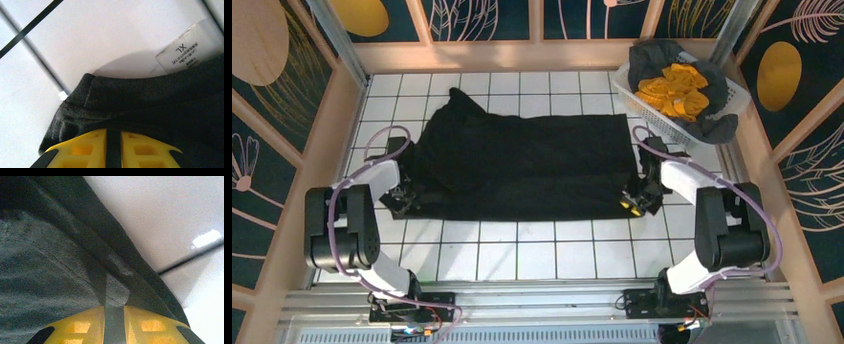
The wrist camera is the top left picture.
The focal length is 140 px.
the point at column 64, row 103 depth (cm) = 9.4
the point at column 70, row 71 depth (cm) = 9.3
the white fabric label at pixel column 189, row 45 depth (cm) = 8.3
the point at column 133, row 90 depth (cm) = 9.1
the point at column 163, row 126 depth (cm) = 8.9
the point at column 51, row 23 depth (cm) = 8.8
